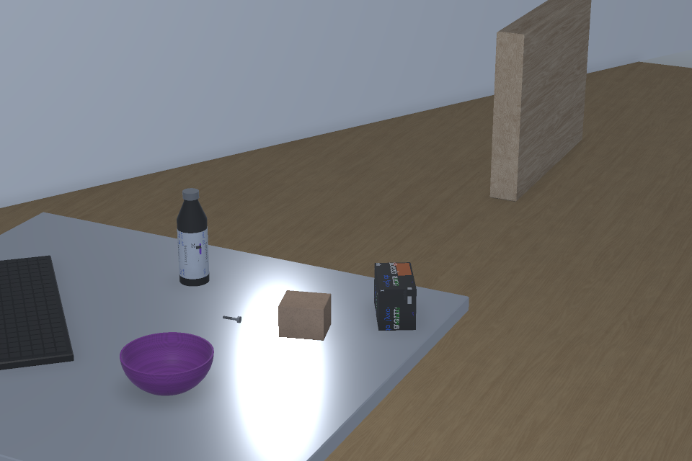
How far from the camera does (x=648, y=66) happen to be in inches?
259.40

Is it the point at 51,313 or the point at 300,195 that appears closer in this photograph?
the point at 51,313

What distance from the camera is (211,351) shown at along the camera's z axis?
7.443 ft

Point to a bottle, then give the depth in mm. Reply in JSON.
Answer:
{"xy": [192, 240], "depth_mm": 2600}

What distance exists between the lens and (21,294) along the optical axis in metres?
2.56

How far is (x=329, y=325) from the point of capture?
8.090ft

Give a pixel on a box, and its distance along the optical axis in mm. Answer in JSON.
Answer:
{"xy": [304, 315], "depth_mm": 2415}

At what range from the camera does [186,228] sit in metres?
2.59

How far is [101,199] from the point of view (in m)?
4.99

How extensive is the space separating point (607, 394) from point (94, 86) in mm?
2237

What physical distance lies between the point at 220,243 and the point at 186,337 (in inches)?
90.88

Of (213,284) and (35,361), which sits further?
(213,284)

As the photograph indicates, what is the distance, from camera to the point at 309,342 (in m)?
2.42

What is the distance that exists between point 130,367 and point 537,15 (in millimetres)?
3110

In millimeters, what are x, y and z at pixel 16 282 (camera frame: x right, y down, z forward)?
(-607, 95, 2612)

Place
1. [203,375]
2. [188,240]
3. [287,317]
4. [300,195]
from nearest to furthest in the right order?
1. [203,375]
2. [287,317]
3. [188,240]
4. [300,195]

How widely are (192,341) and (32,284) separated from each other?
44.2 centimetres

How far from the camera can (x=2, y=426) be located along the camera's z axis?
2159 millimetres

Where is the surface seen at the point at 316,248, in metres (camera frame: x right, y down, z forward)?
(-0.096, 0.059, 4.574)
